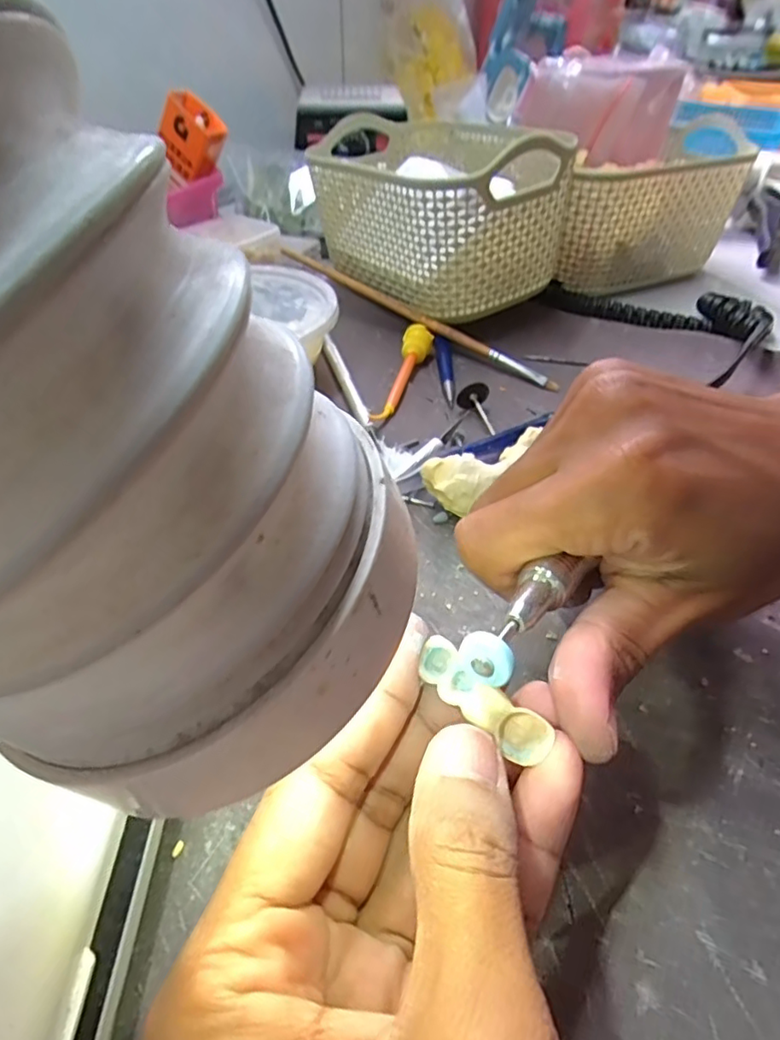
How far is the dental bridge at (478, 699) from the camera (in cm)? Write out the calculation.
Opposite edges: (431, 635), (552, 749)
True size across the line of sight ≈ 3.8 cm
Apparent size = √((552 - 431)² + (749 - 635)²) = 166 px
Focal length ≈ 590 px
Depth = focal length · true size / apparent size = 590 · 3.8 / 166 = 13.5 cm
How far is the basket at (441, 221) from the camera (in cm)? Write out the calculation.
Opposite edges: (305, 153), (577, 152)
True size across the line of sight ≈ 17.2 cm
Apparent size = √((577 - 305)² + (153 - 152)²) = 272 px
Depth = focal length · true size / apparent size = 590 · 17.2 / 272 = 37.3 cm
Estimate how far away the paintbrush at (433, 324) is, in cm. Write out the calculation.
Opposite edges: (281, 247), (557, 390)
True size across the line of sight ≈ 19.2 cm
Apparent size = √((557 - 281)² + (390 - 247)²) = 311 px
Depth = focal length · true size / apparent size = 590 · 19.2 / 311 = 36.4 cm
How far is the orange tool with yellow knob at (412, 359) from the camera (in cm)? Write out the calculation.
Opposite edges: (421, 323), (379, 426)
True size across the line of sight ≈ 6.1 cm
Apparent size = √((421 - 379)² + (426 - 323)²) = 111 px
Depth = focal length · true size / apparent size = 590 · 6.1 / 111 = 32.4 cm
